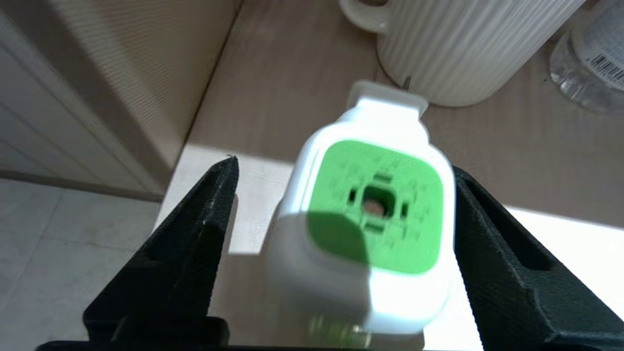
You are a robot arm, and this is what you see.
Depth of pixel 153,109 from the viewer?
0.145 m

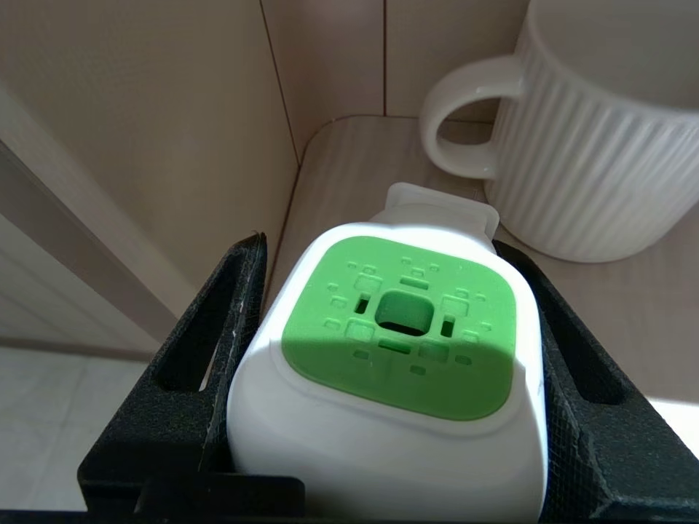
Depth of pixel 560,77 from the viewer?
0.164 m

